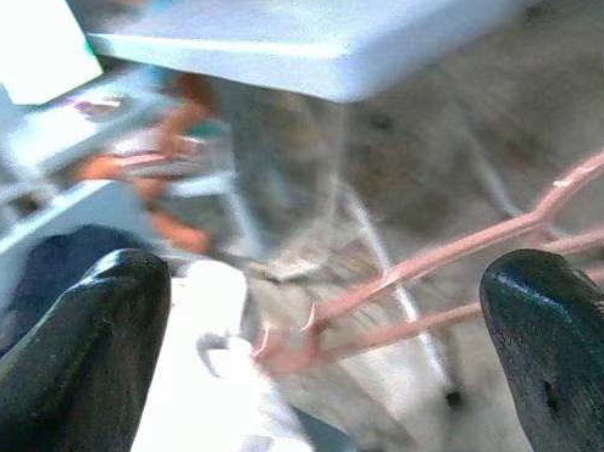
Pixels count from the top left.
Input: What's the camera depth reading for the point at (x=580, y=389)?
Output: about 6.9 cm
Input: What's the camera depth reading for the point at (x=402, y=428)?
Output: about 91.4 cm
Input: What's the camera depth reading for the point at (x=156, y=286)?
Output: about 9.2 cm
